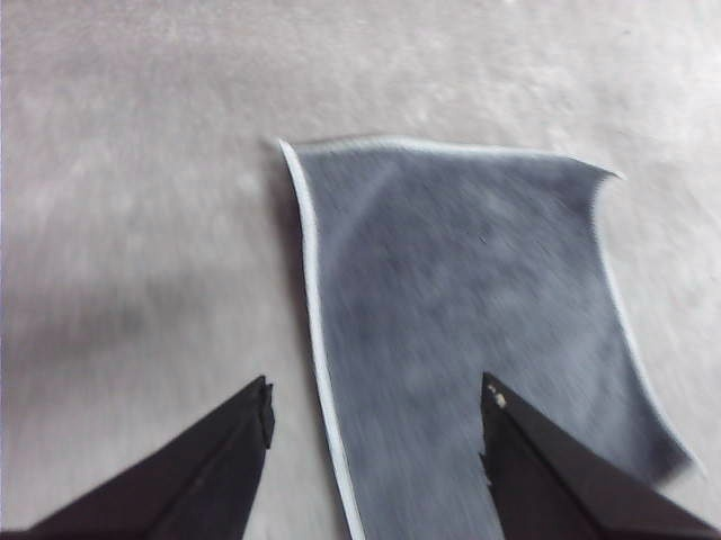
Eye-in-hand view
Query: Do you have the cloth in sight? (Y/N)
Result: Y.
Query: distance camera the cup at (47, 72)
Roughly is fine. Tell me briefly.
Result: No cup in view, so I can't say.
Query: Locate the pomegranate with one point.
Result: I can't see the pomegranate here.
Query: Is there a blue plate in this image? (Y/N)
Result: N.
